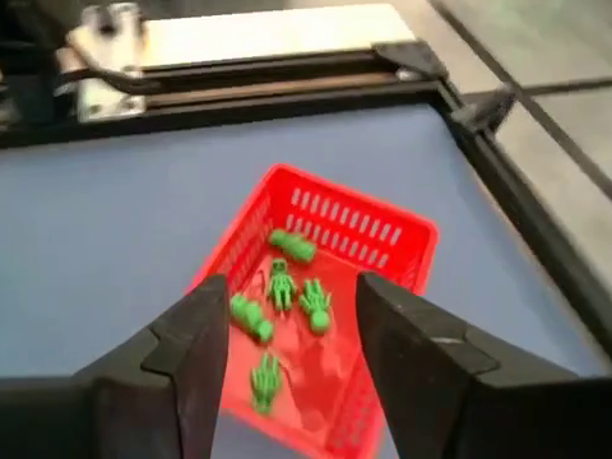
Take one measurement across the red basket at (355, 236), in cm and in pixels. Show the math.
Physical size ≈ 15.1 cm
Opposite edges: (261, 429), (352, 190)
Apparent size = √((352 − 261)² + (429 − 190)²) = 256 px
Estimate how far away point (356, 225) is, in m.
0.279
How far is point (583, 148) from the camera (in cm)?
149.8
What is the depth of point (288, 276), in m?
0.280
